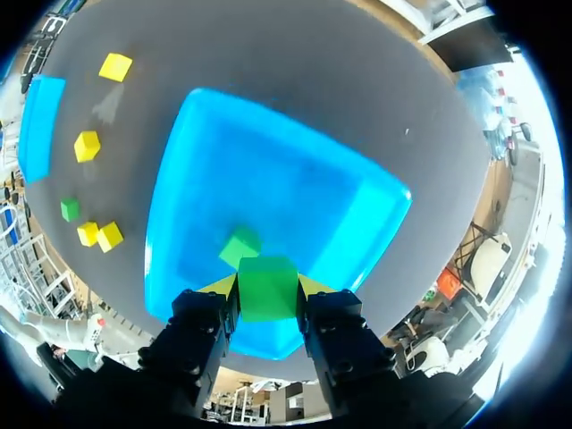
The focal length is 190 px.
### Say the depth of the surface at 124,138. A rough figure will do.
It's about 17 centimeters away.

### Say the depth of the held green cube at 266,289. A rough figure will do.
It's about 9 centimeters away.

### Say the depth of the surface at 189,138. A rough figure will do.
It's about 12 centimeters away.

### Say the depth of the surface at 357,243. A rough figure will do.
It's about 15 centimeters away.

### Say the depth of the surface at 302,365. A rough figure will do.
It's about 29 centimeters away.

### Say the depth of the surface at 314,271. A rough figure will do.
It's about 20 centimeters away.

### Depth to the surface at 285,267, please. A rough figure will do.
About 10 centimeters.

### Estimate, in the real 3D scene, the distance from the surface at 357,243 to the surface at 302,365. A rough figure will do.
Around 33 centimeters.

